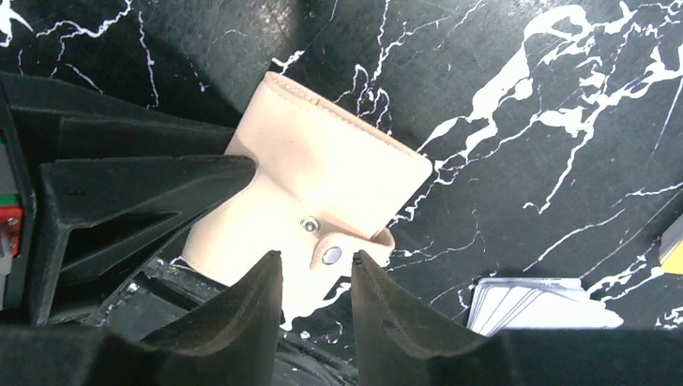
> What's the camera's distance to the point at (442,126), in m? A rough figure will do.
0.17 m
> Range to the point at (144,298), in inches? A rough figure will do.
10 in
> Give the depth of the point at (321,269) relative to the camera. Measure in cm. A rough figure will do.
19 cm
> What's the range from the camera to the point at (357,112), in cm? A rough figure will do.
17 cm
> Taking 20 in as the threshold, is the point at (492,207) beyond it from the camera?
no
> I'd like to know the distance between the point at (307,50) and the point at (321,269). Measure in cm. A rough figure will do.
10 cm
